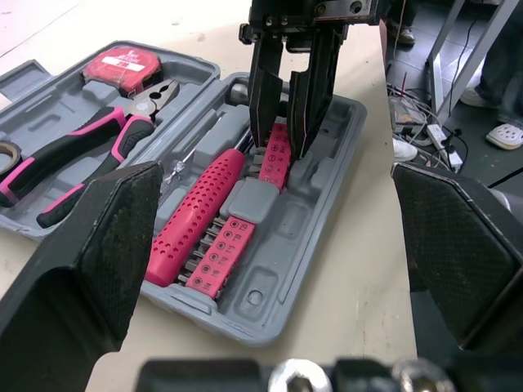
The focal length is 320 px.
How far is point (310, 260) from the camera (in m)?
0.176
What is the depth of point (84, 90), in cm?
26.5
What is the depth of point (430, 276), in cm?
7.8
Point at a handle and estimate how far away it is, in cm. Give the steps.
Location: (189, 220)
Edge pixels: (179, 207), (207, 225)
Size in the image = sqrt((207 - 179)**2 + (225 - 207)**2) = 33 px
Physical size ~ 1.9 cm
Distance from the camera = focal length * physical size / size in the image = 320 * 1.9 / 33 = 18.4 cm
